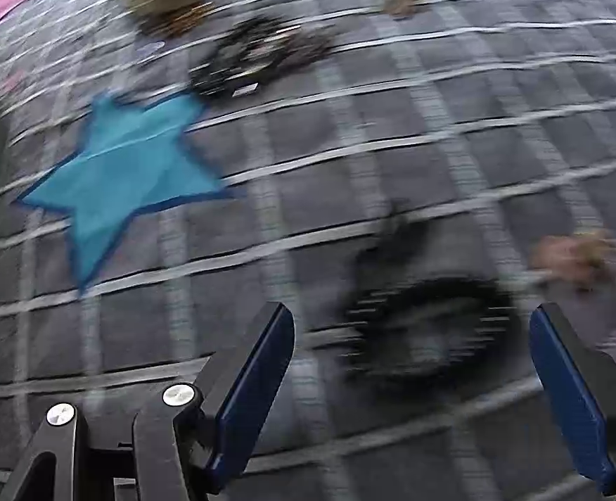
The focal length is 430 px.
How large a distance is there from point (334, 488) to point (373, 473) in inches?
0.54

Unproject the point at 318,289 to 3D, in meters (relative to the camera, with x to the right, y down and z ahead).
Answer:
(0.004, 0.014, 0.161)

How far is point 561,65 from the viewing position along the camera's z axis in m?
0.202

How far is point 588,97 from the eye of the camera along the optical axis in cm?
18.8

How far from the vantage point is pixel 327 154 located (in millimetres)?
189

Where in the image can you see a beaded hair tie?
(581, 261)

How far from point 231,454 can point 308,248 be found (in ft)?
0.334

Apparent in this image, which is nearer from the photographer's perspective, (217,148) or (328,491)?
(328,491)

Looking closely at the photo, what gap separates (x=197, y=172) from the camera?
0.195m

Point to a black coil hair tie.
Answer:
(426,338)

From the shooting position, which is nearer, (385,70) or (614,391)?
(614,391)

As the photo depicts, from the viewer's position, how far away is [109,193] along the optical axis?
19.8 centimetres

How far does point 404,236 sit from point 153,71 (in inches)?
7.28

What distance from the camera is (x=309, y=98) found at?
20.8 centimetres

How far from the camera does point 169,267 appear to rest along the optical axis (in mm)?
174

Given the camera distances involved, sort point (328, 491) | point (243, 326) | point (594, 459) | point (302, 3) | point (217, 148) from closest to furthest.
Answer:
point (594, 459), point (328, 491), point (243, 326), point (217, 148), point (302, 3)

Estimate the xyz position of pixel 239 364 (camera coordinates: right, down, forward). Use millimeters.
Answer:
(-16, 25, 94)

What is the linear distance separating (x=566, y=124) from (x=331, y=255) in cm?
13.4

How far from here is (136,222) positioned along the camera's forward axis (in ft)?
0.615
